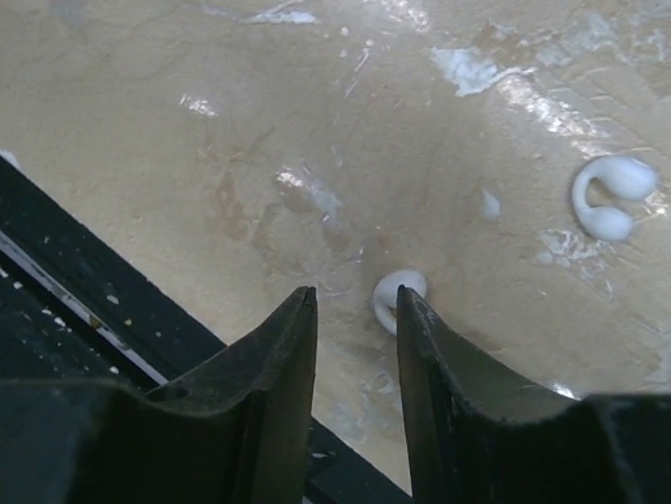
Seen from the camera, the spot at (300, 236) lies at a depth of 7.8 in.
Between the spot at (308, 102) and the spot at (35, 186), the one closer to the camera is the spot at (308, 102).
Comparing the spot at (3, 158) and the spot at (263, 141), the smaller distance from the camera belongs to the spot at (263, 141).
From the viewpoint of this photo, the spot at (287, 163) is 7.6 in away.
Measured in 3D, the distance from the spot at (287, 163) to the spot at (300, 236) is 1.1 in.
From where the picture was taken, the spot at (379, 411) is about 7.9 in away.
